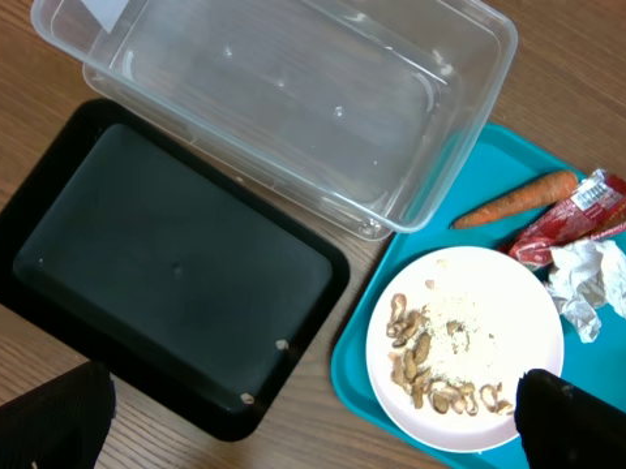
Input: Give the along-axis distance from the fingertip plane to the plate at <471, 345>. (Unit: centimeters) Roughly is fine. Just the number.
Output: 24
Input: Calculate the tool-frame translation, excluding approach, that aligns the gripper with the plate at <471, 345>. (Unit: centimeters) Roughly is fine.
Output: right 14 and down 19
